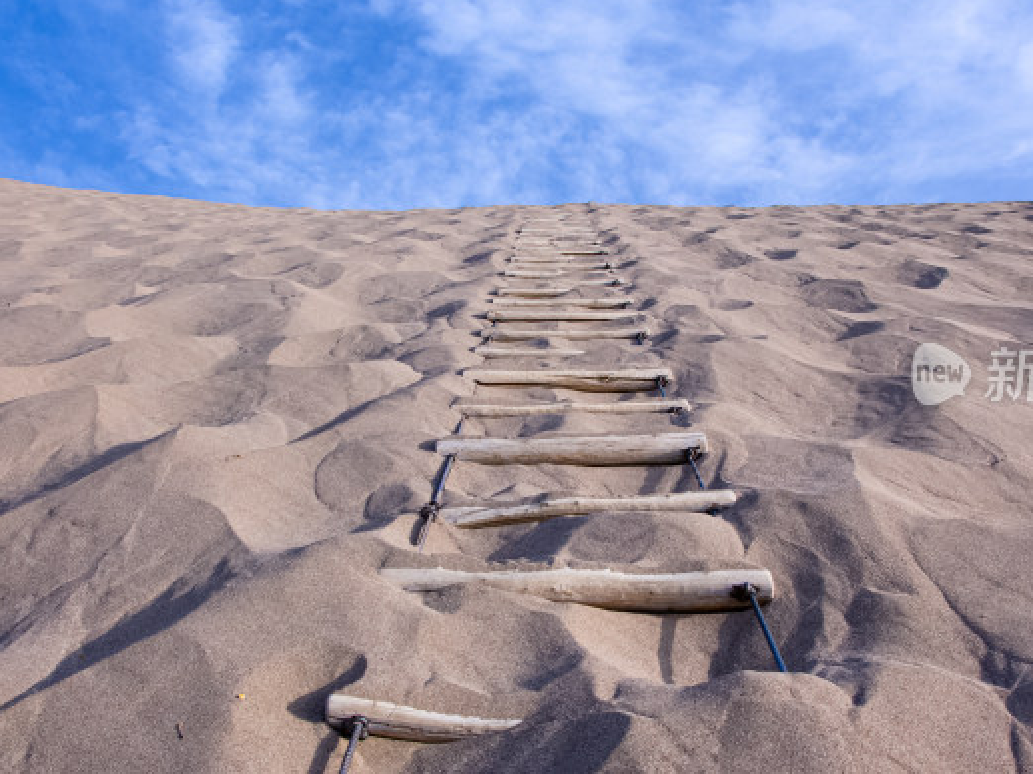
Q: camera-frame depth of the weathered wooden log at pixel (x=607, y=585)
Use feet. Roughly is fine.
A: 6
